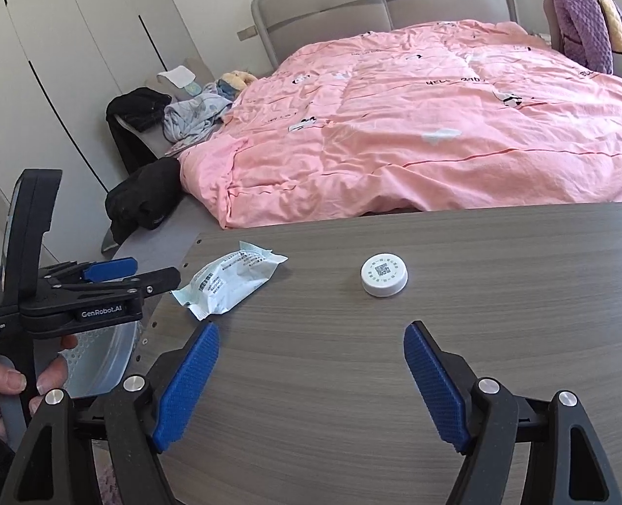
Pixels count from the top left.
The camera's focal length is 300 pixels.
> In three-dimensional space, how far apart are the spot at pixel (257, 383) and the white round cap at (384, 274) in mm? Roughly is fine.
137 mm.
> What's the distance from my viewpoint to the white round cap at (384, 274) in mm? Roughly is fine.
244 mm.
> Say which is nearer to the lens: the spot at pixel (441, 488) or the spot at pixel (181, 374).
The spot at pixel (181, 374).
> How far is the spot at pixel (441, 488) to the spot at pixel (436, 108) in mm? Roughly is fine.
720 mm.
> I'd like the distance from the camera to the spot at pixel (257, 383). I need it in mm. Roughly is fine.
225 mm.
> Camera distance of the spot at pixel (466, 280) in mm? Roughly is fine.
225 mm.
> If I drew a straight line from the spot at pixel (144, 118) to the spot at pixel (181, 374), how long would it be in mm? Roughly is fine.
1699 mm.
